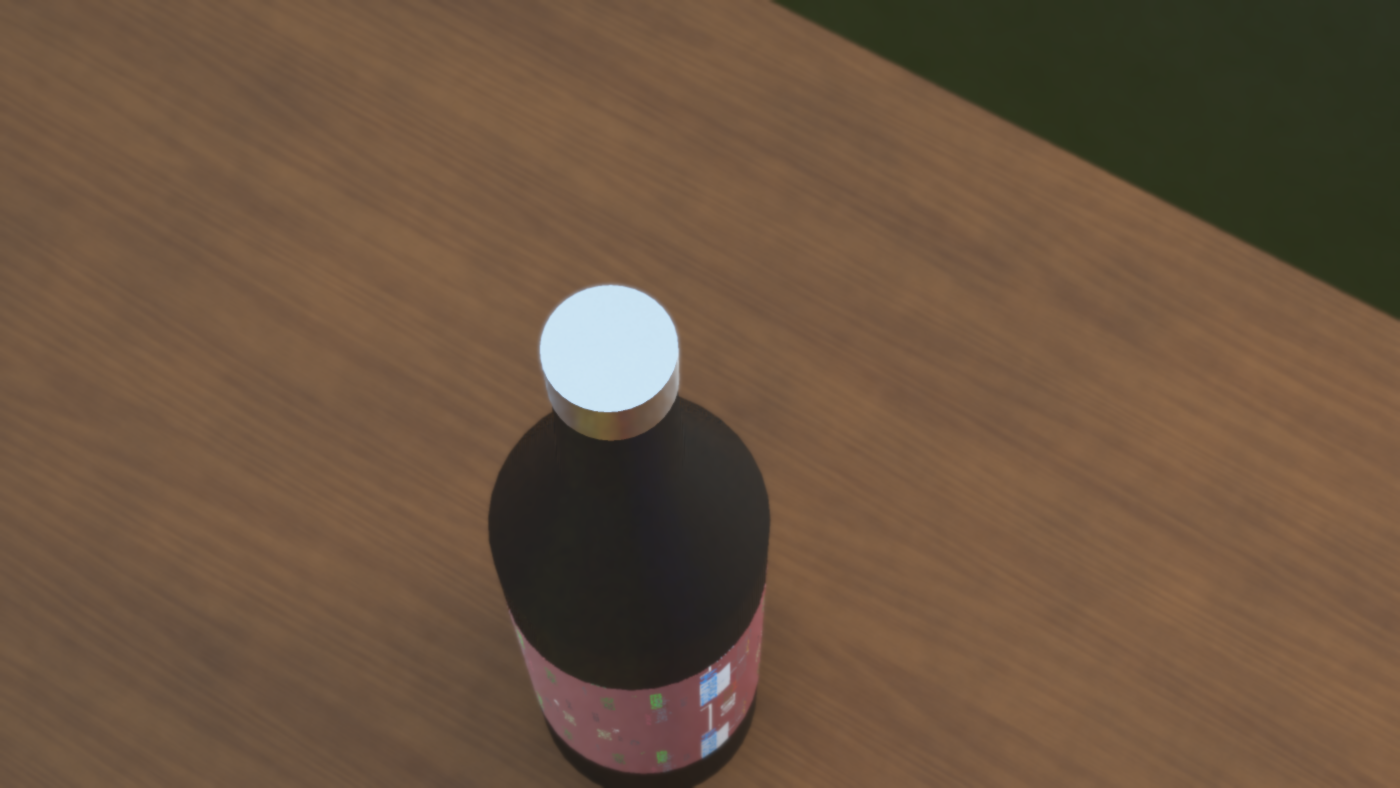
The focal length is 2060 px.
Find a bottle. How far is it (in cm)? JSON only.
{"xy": [632, 553], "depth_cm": 51.0}
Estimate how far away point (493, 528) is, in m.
0.55
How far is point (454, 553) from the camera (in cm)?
74.4
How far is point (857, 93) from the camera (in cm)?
81.6
